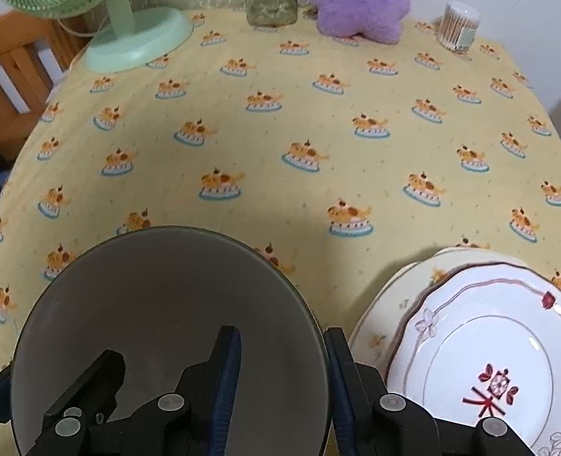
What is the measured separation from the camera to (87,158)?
325 millimetres

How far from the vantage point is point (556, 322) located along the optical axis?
0.616 ft

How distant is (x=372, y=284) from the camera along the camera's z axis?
0.843 ft

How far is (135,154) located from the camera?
12.79 inches

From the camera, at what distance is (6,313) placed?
24.1 cm

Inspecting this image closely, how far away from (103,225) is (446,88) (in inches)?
16.74

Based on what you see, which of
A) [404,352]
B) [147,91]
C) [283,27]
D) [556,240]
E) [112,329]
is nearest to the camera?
[112,329]

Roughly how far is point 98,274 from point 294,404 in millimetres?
97

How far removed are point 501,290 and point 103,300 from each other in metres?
0.247

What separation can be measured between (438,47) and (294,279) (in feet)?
1.408

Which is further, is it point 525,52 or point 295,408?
point 525,52

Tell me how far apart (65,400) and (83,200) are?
25.7 centimetres

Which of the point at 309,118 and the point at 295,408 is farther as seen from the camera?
the point at 309,118

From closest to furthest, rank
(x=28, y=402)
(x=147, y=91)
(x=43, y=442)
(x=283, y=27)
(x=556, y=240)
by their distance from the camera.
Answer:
(x=43, y=442) → (x=28, y=402) → (x=556, y=240) → (x=147, y=91) → (x=283, y=27)

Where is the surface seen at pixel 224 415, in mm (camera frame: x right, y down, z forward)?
(-15, 49, 79)

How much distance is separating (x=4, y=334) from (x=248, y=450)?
27.4cm

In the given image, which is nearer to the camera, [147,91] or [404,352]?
[404,352]

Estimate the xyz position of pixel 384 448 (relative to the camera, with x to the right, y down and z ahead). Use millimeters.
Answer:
(24, 50, 64)

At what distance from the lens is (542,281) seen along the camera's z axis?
19.8 centimetres

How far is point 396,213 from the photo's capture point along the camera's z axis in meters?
0.288

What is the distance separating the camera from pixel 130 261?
0.136m

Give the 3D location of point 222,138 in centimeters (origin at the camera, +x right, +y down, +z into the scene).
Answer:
(-5.7, -8.9, 33.1)

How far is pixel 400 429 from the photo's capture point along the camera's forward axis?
0.064m
